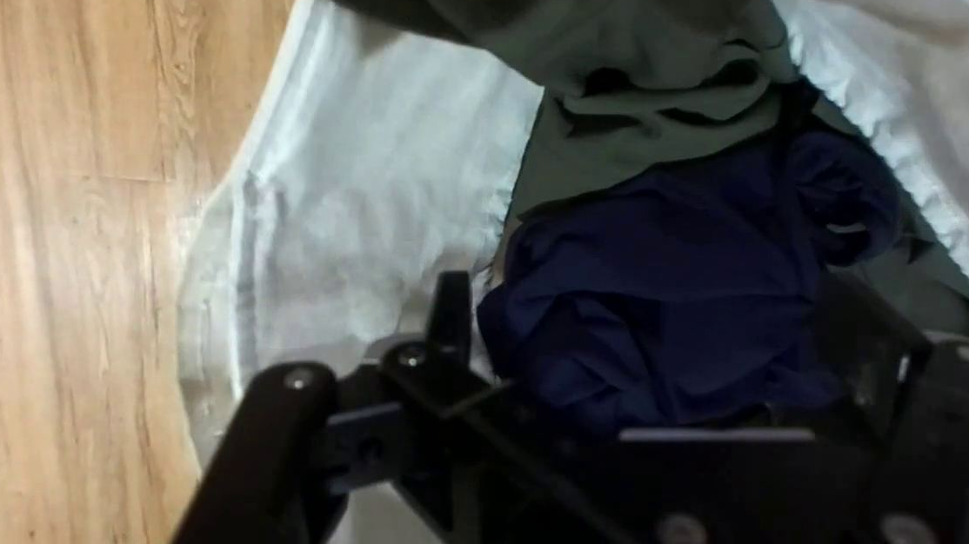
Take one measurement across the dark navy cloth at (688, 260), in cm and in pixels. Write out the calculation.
Physical size ≈ 14.7 cm
Edges: (676, 168), (709, 419)
Apparent size = √((709 - 676)² + (419 - 168)²) = 253 px
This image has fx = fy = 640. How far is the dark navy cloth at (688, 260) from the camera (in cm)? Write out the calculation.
Depth = focal length · physical size / apparent size = 640 · 14.7 / 253 = 37.2 cm
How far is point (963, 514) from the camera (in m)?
0.071
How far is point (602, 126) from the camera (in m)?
0.331
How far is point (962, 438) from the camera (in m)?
0.087
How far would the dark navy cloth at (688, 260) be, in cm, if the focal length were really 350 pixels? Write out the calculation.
Depth = focal length · physical size / apparent size = 350 · 14.7 / 253 = 20.3 cm
